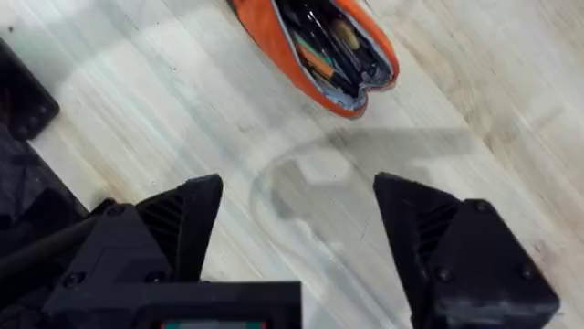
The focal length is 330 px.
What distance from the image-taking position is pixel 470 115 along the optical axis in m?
0.389

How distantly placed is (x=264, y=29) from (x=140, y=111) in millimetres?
205

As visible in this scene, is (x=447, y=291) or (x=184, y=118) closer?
(x=447, y=291)

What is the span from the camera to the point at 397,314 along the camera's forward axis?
428 millimetres

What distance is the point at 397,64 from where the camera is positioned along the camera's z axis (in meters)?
0.323

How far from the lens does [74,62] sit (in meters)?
0.433

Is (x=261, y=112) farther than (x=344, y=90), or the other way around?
(x=261, y=112)

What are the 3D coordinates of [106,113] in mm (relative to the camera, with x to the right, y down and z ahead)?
(-249, -60, 437)

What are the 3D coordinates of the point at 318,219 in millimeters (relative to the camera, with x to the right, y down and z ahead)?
(29, 76, 424)

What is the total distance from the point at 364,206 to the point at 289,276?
0.135 m

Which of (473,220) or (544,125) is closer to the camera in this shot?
(473,220)

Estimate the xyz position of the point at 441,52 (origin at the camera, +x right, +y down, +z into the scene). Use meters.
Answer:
(0.167, -0.124, 0.384)

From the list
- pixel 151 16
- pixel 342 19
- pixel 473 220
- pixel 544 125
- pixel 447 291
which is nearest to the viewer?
pixel 447 291

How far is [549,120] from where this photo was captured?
1.247ft

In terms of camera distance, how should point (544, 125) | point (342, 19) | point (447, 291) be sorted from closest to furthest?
point (447, 291)
point (342, 19)
point (544, 125)

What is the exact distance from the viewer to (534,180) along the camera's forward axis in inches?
15.34

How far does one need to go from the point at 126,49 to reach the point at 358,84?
11.60 inches

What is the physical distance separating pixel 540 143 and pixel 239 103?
1.173 ft

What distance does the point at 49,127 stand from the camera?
44.8 centimetres

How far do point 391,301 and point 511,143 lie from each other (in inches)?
9.47

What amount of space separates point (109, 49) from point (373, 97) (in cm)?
33.9

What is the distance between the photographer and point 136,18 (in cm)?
41.7

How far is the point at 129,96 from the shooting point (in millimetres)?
430
